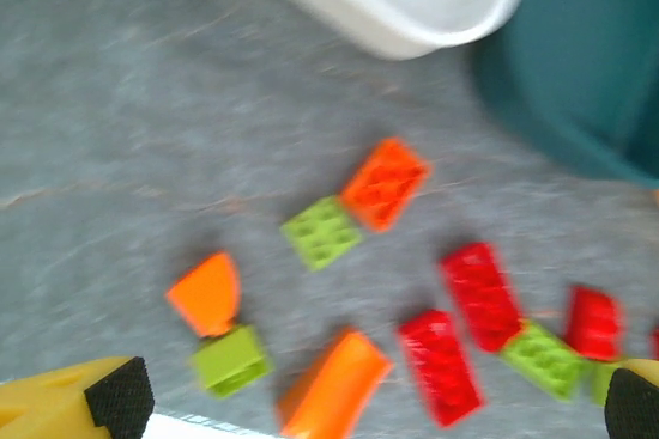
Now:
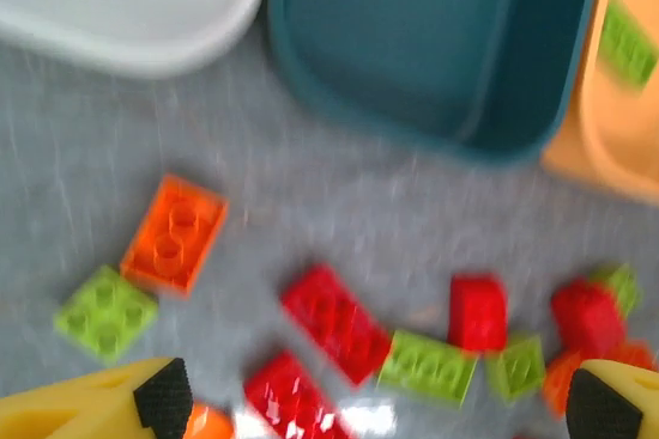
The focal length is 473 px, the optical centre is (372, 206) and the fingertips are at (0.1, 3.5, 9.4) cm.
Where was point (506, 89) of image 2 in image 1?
[645, 137]
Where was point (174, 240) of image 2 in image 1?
[380, 189]
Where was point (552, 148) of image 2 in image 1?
out of view
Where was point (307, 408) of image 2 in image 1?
[446, 361]
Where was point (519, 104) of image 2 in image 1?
out of view
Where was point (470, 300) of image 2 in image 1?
[589, 309]
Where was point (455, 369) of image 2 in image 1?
[567, 369]
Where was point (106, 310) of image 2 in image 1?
[324, 230]
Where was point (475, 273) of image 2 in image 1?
[593, 289]
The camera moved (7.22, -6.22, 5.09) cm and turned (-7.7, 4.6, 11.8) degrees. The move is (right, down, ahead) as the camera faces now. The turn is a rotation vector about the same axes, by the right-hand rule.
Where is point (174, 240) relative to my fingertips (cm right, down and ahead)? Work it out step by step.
Match in image 1: (380, 189)
Lens distortion: small
Corrected for the turn = (380, 189) rotated by (7.7, -4.6, -11.8) degrees = (332, 128)
Shift in x = 332 - 174 = 158 px
Pixels from centre = 332 - 372 = -40 px
Depth = (focal length · move right - pixels from centre · move ahead) / shift = (473 · 7.22 - (-40) · 5.09) / 158 = (3415.06 - (-203.6)) / 158 = 3618.66 / 158 = 22.9 cm
Right of the camera = (x - centre x) · depth / focal length = (174 - 372) · 22.9 / 473 = -9.6 cm
Down from the camera = (y - centre y) · depth / focal length = (240 - 206) · 22.9 / 473 = 1.6 cm
From the fingertips = (right, down, depth) - fingertips = (-9.6, 1.6, 22.9) - (0.1, 3.5, 9.4) = (-9.7, -1.9, 13.5) cm
Is that point where the fingertips would close? no
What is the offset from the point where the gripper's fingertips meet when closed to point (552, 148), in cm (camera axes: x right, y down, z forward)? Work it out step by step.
Match in image 1: out of view, so can't triangulate
Depth ≈ 30.0 cm
Right of the camera = (x - centre x) · depth / focal length = (552 - 372) · 30.0 / 473 = 11.4 cm
Down from the camera = (y - centre y) · depth / focal length = (148 - 206) · 30.0 / 473 = -3.7 cm
From the fingertips = (right, down, depth) - fingertips = (11.4, -3.7, 30.0) - (0.1, 3.5, 9.4) = (11.3, -7.2, 20.6) cm
Is that point where the fingertips would close? no
